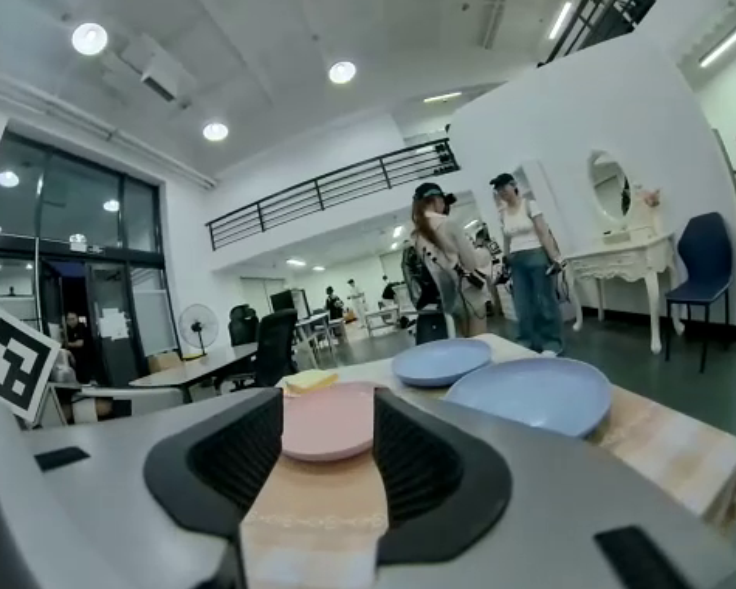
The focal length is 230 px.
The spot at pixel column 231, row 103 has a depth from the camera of 12 ft.
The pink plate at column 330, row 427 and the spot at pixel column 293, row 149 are 19 ft apart.
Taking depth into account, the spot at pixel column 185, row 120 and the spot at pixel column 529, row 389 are 22 ft apart.
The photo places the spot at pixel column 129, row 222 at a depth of 10 ft.
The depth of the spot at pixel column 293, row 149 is 16 ft.
